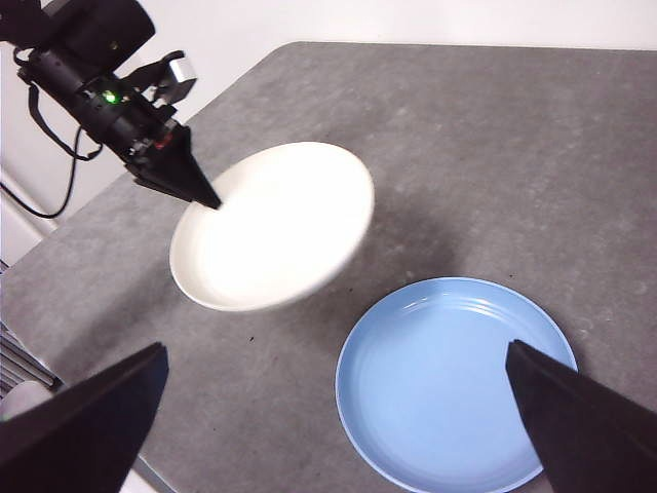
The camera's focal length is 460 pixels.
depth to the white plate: 43.2 centimeters
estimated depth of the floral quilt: not in view
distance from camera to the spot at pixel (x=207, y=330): 53.2 centimeters
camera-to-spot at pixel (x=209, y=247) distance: 43.7 centimeters
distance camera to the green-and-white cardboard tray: not found
